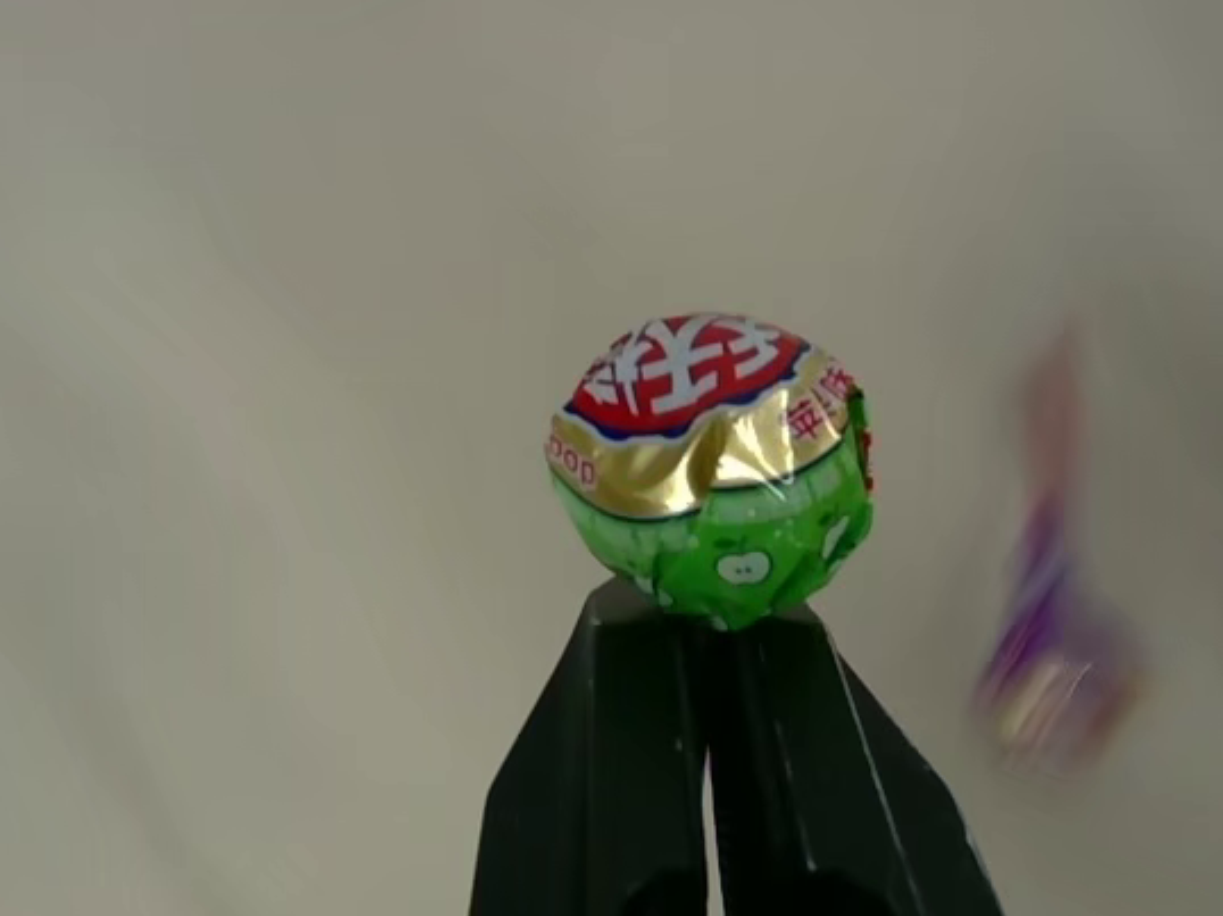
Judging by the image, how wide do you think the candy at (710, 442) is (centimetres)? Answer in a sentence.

From the image, the width of the candy at (710, 442) is estimated at 2.8 centimeters.

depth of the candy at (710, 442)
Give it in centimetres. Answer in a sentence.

From the viewpoint of this photo, the candy at (710, 442) is 7.2 centimeters away.

